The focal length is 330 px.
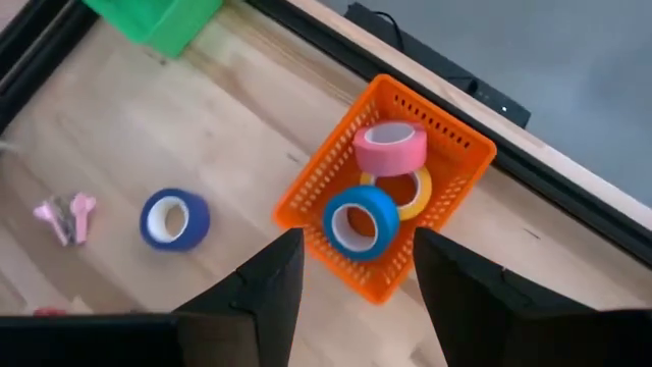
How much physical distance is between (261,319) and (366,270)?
0.733 feet

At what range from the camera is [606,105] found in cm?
102.3

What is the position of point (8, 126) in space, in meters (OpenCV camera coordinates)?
(-0.394, -0.070, 0.398)

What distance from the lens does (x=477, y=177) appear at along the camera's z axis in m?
0.245

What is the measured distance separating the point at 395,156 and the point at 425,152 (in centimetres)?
2.8

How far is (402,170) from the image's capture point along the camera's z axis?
0.267 metres

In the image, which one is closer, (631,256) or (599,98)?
(631,256)

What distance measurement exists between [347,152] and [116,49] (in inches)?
12.45

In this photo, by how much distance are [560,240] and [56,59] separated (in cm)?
58.1

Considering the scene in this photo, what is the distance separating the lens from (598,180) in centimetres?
27.2

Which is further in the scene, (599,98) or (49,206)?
(599,98)

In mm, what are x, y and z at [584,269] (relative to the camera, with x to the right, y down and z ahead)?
(211, 71, 274)

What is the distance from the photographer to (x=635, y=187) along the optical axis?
3.180 feet

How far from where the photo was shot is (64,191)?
370 mm

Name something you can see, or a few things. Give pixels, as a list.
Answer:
- orange mesh basket (448,177)

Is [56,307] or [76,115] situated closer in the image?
[56,307]

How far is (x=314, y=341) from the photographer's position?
300mm

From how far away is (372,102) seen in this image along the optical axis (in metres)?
0.287
